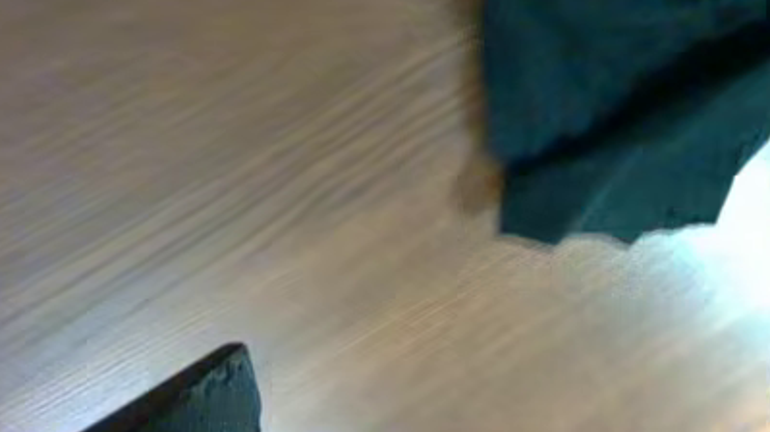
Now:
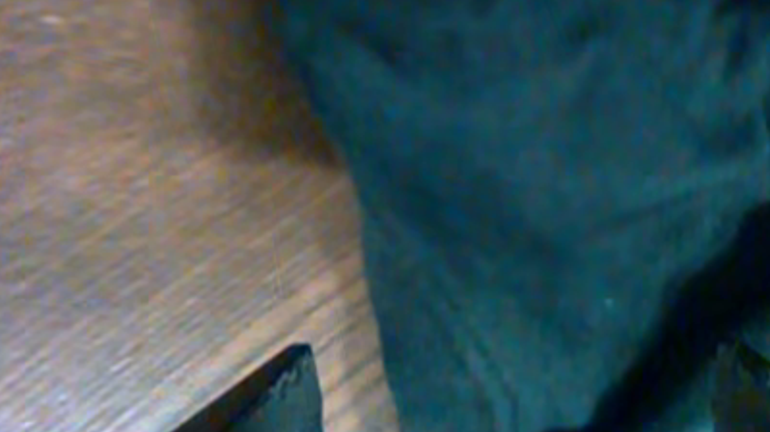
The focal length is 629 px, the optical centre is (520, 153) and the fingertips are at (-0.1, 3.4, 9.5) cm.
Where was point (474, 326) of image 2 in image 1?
[530, 73]
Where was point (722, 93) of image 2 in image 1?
out of view
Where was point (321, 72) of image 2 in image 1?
out of view
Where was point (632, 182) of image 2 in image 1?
[624, 10]
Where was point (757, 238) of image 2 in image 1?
[693, 56]
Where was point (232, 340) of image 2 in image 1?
[408, 58]
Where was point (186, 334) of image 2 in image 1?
[388, 51]
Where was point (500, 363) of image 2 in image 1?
[542, 91]
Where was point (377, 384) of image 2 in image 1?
[477, 97]
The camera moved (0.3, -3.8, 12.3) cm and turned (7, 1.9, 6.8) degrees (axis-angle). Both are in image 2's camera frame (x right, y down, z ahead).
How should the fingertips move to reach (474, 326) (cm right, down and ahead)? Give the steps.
Same point in image 1: (530, 73)
Lens distortion: small
Without the rotation = (530, 73) rotated by (-7, -1.9, -6.8) degrees = (504, 151)
Disparity in y = 151 - 326 = -175 px
Pixels from centre = 151 - 153 = -2 px
Depth = (focal length * move down - pixels from centre * move ahead) / disparity = (629 * (-3.8) - (-2) * 12.3) / (-175) = (-2390.2 - (-24.6)) / (-175) = -2365.6 / (-175) = 13.5 cm
Right of the camera = (x - centre x) * depth / focal length = (474 - 520) * 13.5 / 629 = -1.0 cm
Down from the camera = (y - centre y) * depth / focal length = (326 - 153) * 13.5 / 629 = 3.7 cm
Offset = (right, down, depth) - fingertips = (-1.0, 3.7, 13.5) - (-0.1, 3.4, 9.5) = (-0.9, 0.3, 4.0) cm
Between the fingers? no
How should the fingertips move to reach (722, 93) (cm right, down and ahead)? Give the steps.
Same point in image 1: out of view, so can't triangulate
Depth by eye ~ 15.3 cm
Right of the camera = (x - centre x) * depth / focal length = (722 - 520) * 15.3 / 629 = 4.9 cm
Down from the camera = (y - centre y) * depth / focal length = (93 - 153) * 15.3 / 629 = -1.5 cm
Offset = (right, down, depth) - fingertips = (4.9, -1.5, 15.3) - (-0.1, 3.4, 9.5) = (5.0, -4.9, 5.8) cm
Between the fingers? no
